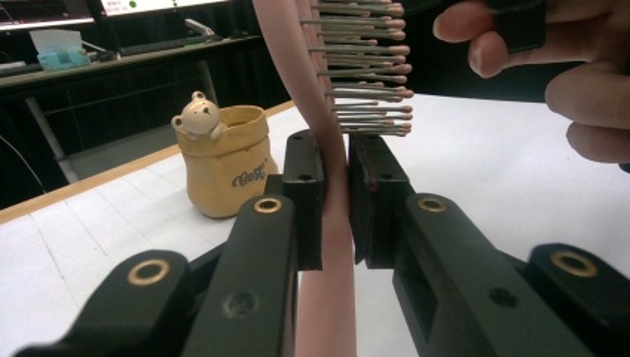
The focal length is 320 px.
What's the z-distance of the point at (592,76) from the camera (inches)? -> 4.9 in
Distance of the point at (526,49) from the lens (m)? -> 0.139 m
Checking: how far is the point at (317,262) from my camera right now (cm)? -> 8.7 cm
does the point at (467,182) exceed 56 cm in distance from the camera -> no
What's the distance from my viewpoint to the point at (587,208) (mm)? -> 235 mm
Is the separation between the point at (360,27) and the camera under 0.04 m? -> no
